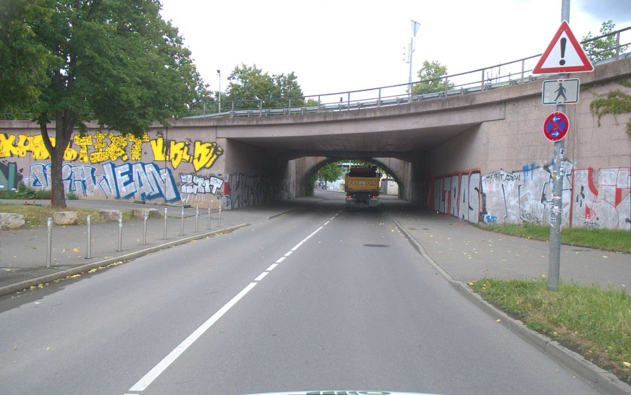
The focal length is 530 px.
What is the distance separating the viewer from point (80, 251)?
1252 cm

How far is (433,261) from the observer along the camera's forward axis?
40.6 ft

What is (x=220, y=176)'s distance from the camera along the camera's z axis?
3399 centimetres

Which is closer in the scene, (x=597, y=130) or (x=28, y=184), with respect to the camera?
(x=597, y=130)

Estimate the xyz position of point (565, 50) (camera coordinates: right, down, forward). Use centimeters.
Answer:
(358, -201, 776)

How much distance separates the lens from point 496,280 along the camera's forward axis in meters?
8.64

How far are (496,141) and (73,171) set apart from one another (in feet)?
93.0

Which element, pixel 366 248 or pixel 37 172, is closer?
pixel 366 248

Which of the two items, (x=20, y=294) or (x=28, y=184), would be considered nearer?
(x=20, y=294)

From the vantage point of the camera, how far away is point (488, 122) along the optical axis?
23237mm

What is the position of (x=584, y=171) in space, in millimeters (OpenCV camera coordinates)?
(9524, -796, 19185)

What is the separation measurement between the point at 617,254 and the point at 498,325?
8.30 metres

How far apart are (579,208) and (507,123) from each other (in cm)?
486

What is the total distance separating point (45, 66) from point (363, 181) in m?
26.8

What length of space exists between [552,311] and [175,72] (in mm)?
20850

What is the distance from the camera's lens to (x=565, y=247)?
1472 centimetres

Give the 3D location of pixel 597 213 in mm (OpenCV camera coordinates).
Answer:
(9713, 629, 18595)

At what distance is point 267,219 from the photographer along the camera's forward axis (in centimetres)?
2963

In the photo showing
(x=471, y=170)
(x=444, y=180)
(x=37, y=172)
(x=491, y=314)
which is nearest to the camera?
(x=491, y=314)

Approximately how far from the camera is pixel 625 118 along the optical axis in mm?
17676

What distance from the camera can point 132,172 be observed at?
35.9 m

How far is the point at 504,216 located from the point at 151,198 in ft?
75.9

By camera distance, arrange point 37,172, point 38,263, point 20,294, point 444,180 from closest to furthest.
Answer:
point 20,294
point 38,263
point 444,180
point 37,172
